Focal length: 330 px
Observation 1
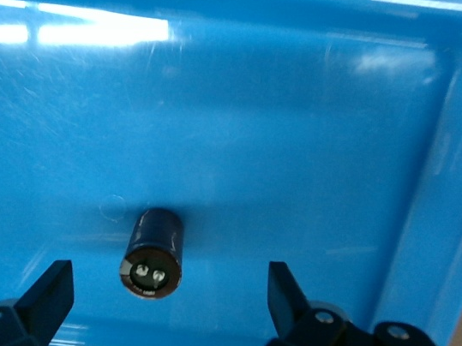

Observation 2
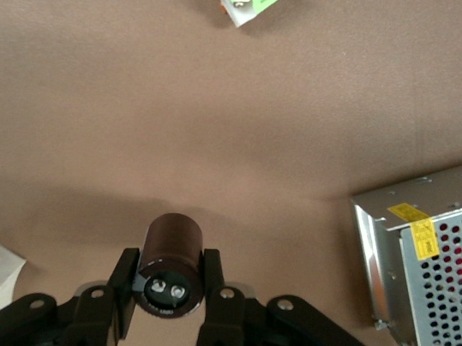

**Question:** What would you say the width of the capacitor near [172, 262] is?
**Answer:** 27 millimetres.

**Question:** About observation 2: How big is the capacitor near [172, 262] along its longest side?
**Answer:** 48 millimetres.

